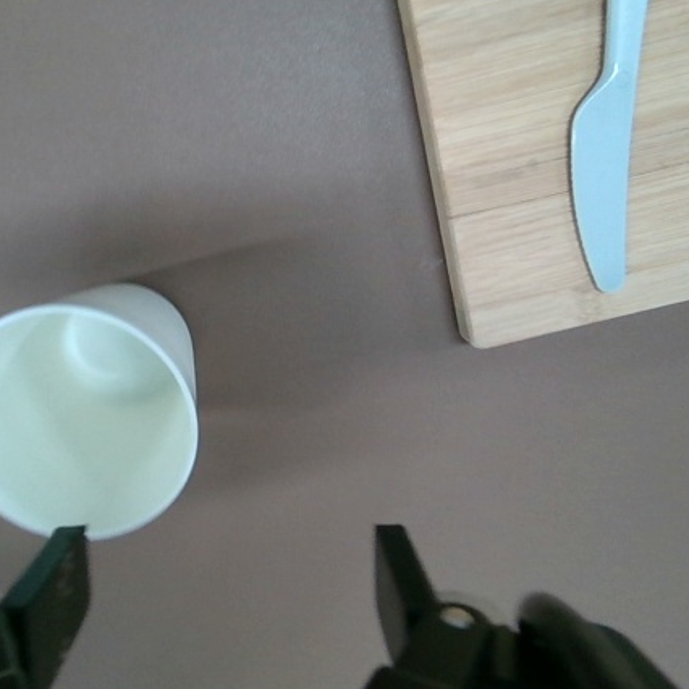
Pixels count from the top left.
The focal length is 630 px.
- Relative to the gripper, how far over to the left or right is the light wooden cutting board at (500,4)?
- right: 9.5 cm
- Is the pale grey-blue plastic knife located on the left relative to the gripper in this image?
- no
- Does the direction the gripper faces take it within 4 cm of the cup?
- no
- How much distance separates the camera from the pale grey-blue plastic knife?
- 23.2 cm
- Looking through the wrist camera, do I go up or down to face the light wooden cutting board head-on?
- up
